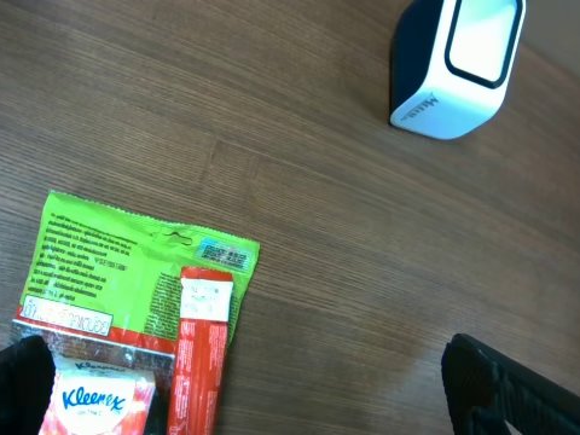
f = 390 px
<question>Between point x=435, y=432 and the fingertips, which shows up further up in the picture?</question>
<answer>The fingertips.</answer>
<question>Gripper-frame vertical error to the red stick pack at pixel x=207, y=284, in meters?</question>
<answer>0.073 meters down.</answer>
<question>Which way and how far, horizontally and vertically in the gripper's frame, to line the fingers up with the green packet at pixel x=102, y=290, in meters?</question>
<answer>0.085 meters to the left / 0.066 meters down.</answer>
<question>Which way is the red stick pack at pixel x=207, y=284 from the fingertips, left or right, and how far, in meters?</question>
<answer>0.026 meters to the left.</answer>
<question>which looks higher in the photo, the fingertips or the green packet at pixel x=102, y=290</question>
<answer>The green packet at pixel x=102, y=290.</answer>
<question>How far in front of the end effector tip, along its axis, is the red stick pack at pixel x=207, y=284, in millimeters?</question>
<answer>132 millimeters.</answer>
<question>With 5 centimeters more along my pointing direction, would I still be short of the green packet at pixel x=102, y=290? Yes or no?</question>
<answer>Yes.</answer>
